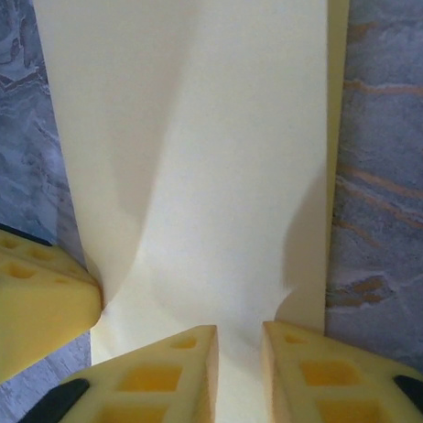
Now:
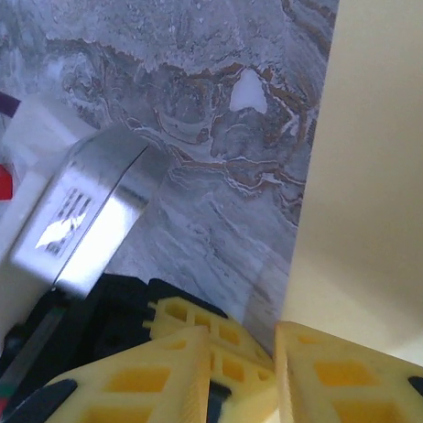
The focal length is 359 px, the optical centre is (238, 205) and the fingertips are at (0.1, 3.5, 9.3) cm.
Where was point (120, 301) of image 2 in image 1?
out of view
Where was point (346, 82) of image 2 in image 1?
out of view
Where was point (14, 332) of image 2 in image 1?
out of view
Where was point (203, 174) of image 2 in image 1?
[23, 92]
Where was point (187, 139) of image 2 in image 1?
[3, 60]
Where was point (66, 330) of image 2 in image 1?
out of view
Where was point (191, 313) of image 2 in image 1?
out of view
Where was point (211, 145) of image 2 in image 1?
[23, 54]
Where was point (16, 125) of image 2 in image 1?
out of view
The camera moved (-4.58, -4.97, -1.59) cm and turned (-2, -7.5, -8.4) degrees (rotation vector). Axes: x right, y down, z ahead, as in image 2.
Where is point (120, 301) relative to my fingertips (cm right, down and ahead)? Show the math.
In image 1: out of view, so can't triangulate
Depth ≈ 13.5 cm
Right of the camera = (x − centre x) × depth ÷ focal length = (120 − 238) × 13.5 ÷ 359 = -4.4 cm
Down from the camera = (y − centre y) × depth ÷ focal length = (301 − 205) × 13.5 ÷ 359 = 3.6 cm
From the fingertips = (right, down, depth) − fingertips = (-4.4, 3.6, 13.5) − (0.1, 3.5, 9.3) = (-4.5, 0.1, 4.2) cm
Between the fingers? no
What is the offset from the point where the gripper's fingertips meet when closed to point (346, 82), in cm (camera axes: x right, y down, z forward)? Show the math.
In image 1: out of view, so can't triangulate
Depth ≈ 11.9 cm
Right of the camera = (x − centre x) × depth ÷ focal length = (346 − 238) × 11.9 ÷ 359 = 3.6 cm
Down from the camera = (y − centre y) × depth ÷ focal length = (82 − 205) × 11.9 ÷ 359 = -4.1 cm
From the fingertips = (right, down, depth) − fingertips = (3.6, -4.1, 11.9) − (0.1, 3.5, 9.3) = (3.5, -7.6, 2.6) cm
Between the fingers? no
